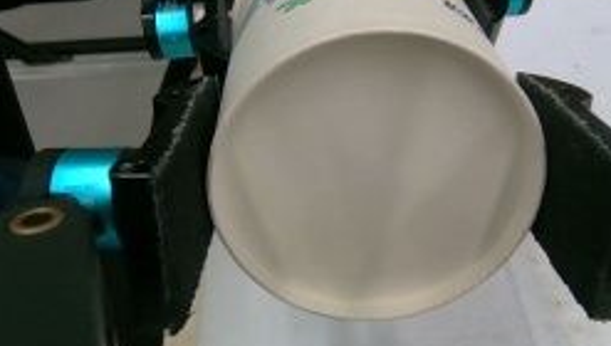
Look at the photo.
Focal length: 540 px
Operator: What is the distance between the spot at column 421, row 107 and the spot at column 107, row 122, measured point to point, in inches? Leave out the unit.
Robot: 52.5
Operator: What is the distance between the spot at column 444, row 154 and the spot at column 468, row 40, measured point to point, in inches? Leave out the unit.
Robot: 0.7
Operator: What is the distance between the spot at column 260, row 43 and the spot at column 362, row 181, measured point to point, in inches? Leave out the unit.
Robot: 1.1
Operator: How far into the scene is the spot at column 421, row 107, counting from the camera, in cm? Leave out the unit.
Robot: 8.3
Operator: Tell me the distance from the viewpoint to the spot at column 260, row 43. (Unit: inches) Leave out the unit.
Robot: 3.5
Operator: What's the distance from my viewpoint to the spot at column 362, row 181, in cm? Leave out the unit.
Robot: 8.9
